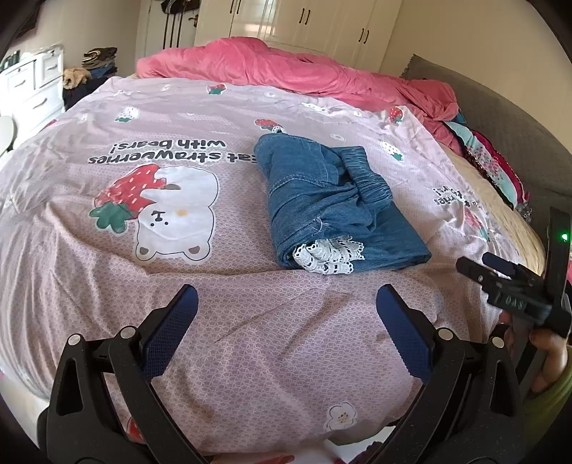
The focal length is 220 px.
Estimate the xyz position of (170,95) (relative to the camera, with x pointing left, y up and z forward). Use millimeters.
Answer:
(286, 329, 422)

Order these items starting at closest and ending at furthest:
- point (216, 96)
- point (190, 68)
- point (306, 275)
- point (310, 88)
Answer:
point (306, 275), point (216, 96), point (190, 68), point (310, 88)

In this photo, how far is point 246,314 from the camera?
0.150 metres

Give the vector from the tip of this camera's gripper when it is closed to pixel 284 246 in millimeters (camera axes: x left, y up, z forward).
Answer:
(1, 21, 32)

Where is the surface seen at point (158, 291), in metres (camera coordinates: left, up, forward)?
(0.094, -0.047, 0.140)

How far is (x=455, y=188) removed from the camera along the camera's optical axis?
43.7 cm

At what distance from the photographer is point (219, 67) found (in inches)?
23.07

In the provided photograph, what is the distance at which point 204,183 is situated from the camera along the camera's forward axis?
0.242 m

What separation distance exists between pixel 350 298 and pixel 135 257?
0.185 metres

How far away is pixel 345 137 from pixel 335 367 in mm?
442

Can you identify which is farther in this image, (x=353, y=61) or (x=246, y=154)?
(x=353, y=61)

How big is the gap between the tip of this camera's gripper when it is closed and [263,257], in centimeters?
5.9

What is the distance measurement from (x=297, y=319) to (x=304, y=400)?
2.51 inches

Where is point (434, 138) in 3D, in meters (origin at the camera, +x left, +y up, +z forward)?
(-0.785, 0.469, 0.889)

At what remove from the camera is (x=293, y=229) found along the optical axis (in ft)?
0.517

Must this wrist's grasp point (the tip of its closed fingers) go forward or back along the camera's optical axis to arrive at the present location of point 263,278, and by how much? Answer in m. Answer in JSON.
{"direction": "forward", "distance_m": 0.030}

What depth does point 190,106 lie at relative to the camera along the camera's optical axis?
0.386m

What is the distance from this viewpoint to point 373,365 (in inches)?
5.49

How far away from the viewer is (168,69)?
1.882 ft

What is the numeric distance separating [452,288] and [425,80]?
58.50 inches

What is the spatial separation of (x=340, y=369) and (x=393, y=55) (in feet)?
10.442

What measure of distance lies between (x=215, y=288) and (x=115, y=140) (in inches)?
12.09

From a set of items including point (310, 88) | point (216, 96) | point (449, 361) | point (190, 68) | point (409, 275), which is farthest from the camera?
point (310, 88)

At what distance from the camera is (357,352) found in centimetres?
14.5

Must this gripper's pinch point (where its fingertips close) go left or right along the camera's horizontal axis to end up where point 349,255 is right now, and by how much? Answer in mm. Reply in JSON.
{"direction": "right", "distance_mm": 55}

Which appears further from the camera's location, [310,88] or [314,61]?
[314,61]

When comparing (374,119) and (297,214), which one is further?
(374,119)
